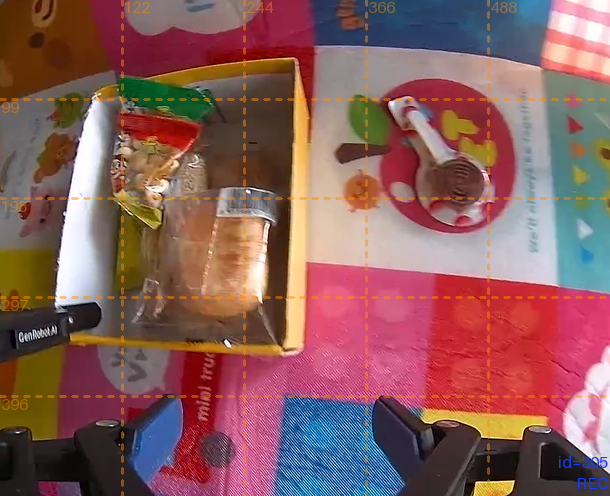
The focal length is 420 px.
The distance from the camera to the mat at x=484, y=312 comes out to 28 cm.
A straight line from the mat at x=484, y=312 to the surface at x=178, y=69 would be 33 cm long.
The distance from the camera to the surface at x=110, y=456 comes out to 7 cm.
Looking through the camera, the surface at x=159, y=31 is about 33 cm away.
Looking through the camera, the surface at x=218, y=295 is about 24 cm away.
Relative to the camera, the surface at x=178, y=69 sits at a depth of 36 cm.
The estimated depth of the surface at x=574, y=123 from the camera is 29 cm.
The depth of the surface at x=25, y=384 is 31 cm.
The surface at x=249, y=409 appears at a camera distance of 29 cm.
